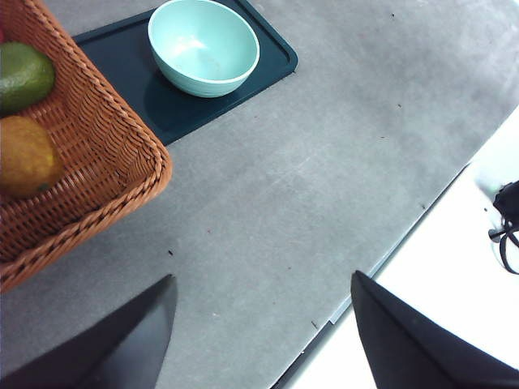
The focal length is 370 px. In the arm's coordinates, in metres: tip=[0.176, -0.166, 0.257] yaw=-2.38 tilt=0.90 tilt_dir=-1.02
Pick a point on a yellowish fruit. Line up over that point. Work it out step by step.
Yellowish fruit: pixel (26, 156)
Going straight down, the gripper lands at: (199, 357)
Gap right in the image ≈ -0.157 m
Gap up in the image ≈ 0.137 m
Image right, in the arm's axes = (cos(yaw), sin(yaw)) = (cos(-2.38), sin(-2.38)) = (-0.724, -0.690)
Image up, in the arm's axes = (-sin(yaw), cos(yaw)) = (0.690, -0.724)
Move = gap right * image right + gap up * image up = -0.157 * (-0.724, -0.690) + 0.137 * (0.690, -0.724) = (0.208, 0.009) m
Target = tip + move = (0.176, -0.166) + (0.208, 0.009) = (0.384, -0.157) m
Distance to move = sqrt(0.208^2 + 0.009^2) = 0.208 m
Lined up before moving (within 0.02 m)? 0.208 >= 0.02, so no
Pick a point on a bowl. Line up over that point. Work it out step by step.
Bowl: pixel (203, 48)
Going straight down, the gripper lands at: (199, 357)
Gap right in the image ≈ -0.028 m
Gap up in the image ≈ 0.349 m
Image right, in the arm's axes = (cos(yaw), sin(yaw)) = (cos(-2.38), sin(-2.38)) = (-0.724, -0.690)
Image up, in the arm's axes = (-sin(yaw), cos(yaw)) = (0.690, -0.724)
Move = gap right * image right + gap up * image up = -0.028 * (-0.724, -0.690) + 0.349 * (0.690, -0.724) = (0.261, -0.233) m
Target = tip + move = (0.176, -0.166) + (0.261, -0.233) = (0.437, -0.399) m
Distance to move = sqrt(0.261^2 + (-0.233)^2) = 0.350 m
Lined up before moving (within 0.02 m)? 0.350 >= 0.02, so no
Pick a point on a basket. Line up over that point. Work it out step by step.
Basket: pixel (98, 155)
Going straight down, the gripper lands at: (199, 357)
Gap right in the image ≈ -0.117 m
Gap up in the image ≈ 0.178 m
Image right, in the arm's axes = (cos(yaw), sin(yaw)) = (cos(-2.38), sin(-2.38)) = (-0.724, -0.690)
Image up, in the arm's axes = (-sin(yaw), cos(yaw)) = (0.690, -0.724)
Move = gap right * image right + gap up * image up = -0.117 * (-0.724, -0.690) + 0.178 * (0.690, -0.724) = (0.208, -0.048) m
Target = tip + move = (0.176, -0.166) + (0.208, -0.048) = (0.384, -0.214) m
Distance to move = sqrt(0.208^2 + (-0.048)^2) = 0.213 m
Lined up before moving (within 0.02 m)? 0.213 >= 0.02, so no
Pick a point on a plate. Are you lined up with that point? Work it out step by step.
Plate: pixel (122, 61)
Going straight down, the gripper lands at: (199, 357)
Gap right in the image ≈ -0.116 m
Gap up in the image ≈ 0.308 m
Image right, in the arm's axes = (cos(yaw), sin(yaw)) = (cos(-2.38), sin(-2.38)) = (-0.724, -0.690)
Image up, in the arm's axes = (-sin(yaw), cos(yaw)) = (0.690, -0.724)
Move = gap right * image right + gap up * image up = -0.116 * (-0.724, -0.690) + 0.308 * (0.690, -0.724) = (0.297, -0.143) m
Target = tip + move = (0.176, -0.166) + (0.297, -0.143) = (0.473, -0.309) m
Distance to move = sqrt(0.297^2 + (-0.143)^2) = 0.330 m
Lined up (within 0.02 m)? 0.330 >= 0.02, so no
